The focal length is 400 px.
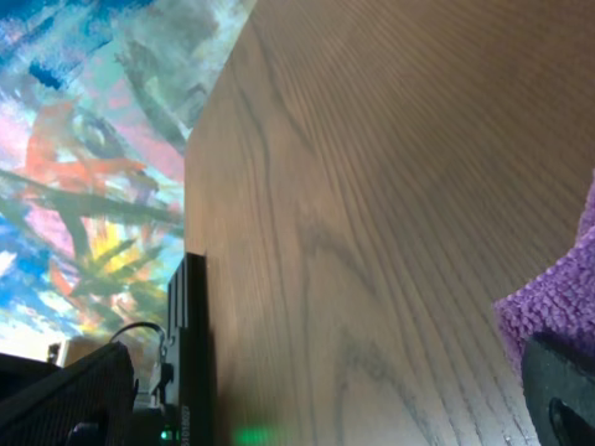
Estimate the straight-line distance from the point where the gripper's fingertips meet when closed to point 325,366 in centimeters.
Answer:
14.3

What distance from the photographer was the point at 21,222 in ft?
3.654

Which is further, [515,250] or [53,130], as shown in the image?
[53,130]

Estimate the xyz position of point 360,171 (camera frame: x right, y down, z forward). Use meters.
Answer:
(0.040, -0.033, 0.255)

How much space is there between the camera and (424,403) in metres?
0.166

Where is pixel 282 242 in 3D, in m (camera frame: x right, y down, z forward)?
(-0.012, 0.015, 0.318)

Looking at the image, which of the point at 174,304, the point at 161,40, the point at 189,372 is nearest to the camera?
the point at 189,372

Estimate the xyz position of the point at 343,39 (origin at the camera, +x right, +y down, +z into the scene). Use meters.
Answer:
(0.039, -0.152, 0.329)

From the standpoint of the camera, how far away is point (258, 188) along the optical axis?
0.391 metres

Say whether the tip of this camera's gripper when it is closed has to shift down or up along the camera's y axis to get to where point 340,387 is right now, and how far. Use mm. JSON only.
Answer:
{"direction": "down", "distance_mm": 53}

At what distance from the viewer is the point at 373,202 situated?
23.4 centimetres

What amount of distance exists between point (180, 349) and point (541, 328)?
12.97 inches

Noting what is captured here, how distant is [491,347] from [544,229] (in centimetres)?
4.8

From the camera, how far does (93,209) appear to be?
1.137 metres

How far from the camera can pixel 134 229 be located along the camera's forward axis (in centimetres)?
121.4

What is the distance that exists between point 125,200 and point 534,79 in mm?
1130

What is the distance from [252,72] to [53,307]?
1.225 metres

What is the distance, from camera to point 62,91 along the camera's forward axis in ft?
2.943

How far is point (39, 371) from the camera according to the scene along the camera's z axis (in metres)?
0.282

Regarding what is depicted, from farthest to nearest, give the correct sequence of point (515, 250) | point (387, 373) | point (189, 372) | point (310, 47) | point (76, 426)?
point (310, 47)
point (189, 372)
point (387, 373)
point (515, 250)
point (76, 426)

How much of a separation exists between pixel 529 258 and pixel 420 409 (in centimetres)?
7.7

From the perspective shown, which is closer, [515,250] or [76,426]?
[76,426]

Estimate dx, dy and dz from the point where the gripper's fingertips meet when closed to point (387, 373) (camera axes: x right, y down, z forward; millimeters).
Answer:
(38, 37, 94)

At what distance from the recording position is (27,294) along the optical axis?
1306mm

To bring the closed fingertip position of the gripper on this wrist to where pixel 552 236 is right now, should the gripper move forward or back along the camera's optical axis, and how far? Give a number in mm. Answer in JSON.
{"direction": "forward", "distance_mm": 45}

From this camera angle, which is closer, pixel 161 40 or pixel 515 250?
pixel 515 250

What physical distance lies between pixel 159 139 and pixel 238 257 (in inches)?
29.43
